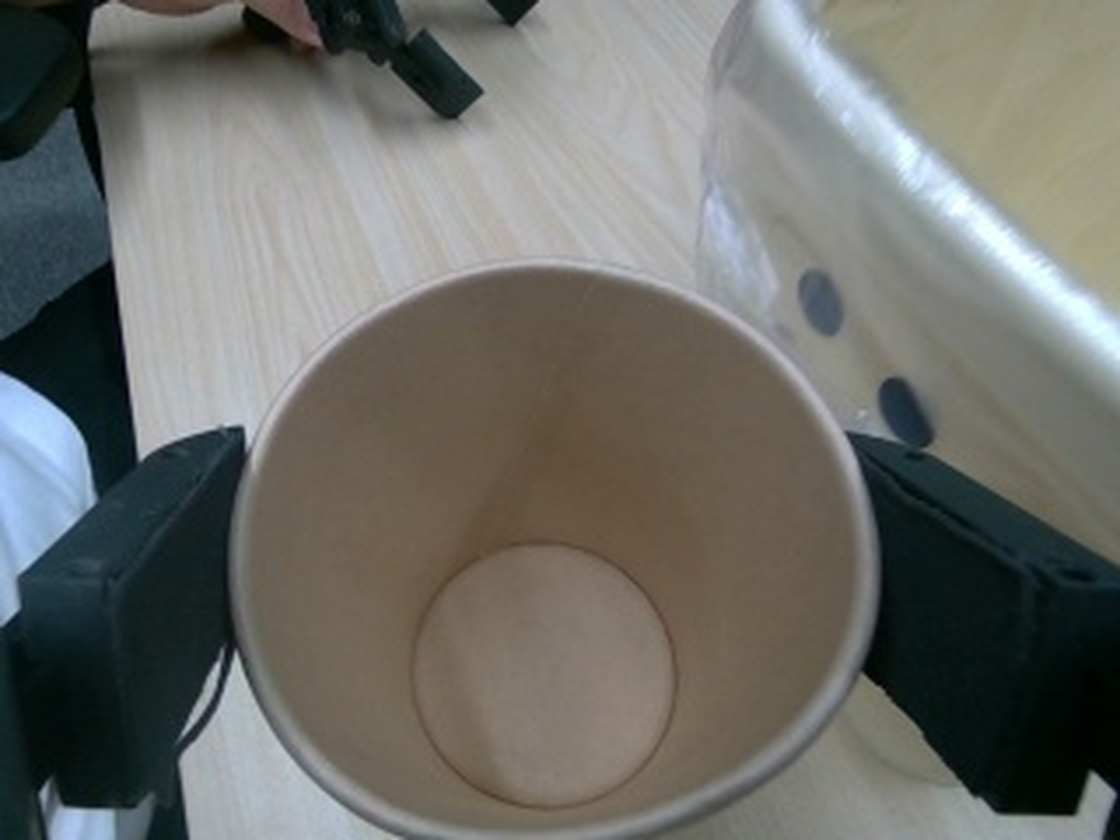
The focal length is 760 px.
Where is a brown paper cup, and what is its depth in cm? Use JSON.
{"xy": [551, 572], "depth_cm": 16.6}
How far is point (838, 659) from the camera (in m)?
0.08
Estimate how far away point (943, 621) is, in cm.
7.4
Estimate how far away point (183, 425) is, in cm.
28.2
